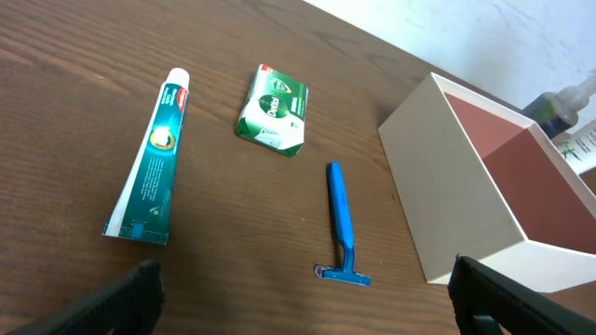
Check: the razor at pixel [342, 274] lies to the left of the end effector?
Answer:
no
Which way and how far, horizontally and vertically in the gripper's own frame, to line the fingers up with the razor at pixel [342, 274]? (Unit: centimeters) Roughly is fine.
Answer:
3 cm right, 9 cm down
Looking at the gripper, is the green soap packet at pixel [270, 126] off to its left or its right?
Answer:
left
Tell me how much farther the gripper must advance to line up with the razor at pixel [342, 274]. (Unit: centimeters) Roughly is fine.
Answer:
9 cm
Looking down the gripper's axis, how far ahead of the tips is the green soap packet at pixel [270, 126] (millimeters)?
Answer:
173 mm
